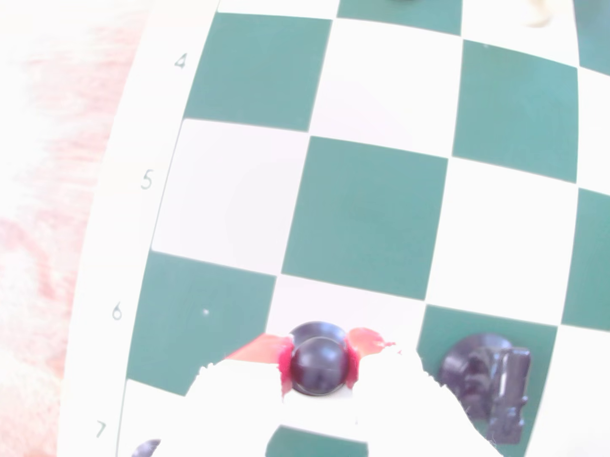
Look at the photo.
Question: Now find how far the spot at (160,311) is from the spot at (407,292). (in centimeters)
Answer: I'd say 6.4 centimeters.

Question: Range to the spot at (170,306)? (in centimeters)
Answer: It's 13.3 centimeters away.

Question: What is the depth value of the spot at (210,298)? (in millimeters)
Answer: Depth: 132 millimeters.

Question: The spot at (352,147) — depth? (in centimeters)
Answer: About 13.2 centimeters.

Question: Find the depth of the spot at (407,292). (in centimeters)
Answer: Its depth is about 12.5 centimeters.

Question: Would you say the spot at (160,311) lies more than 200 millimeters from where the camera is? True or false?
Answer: False.

